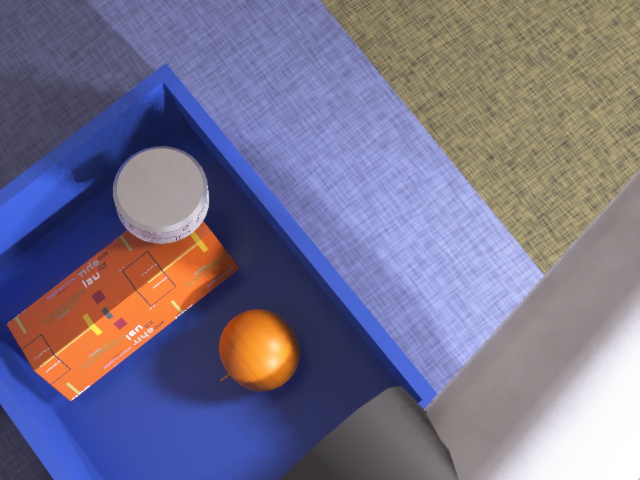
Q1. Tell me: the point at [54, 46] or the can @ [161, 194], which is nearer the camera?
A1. The can @ [161, 194]

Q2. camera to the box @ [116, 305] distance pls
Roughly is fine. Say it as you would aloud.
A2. One thousand one hundred thirty millimetres

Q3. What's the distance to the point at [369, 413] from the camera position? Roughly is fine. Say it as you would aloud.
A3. Four hundred sixty-four millimetres

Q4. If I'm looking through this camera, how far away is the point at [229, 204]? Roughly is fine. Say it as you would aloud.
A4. One thousand two hundred thirty-four millimetres

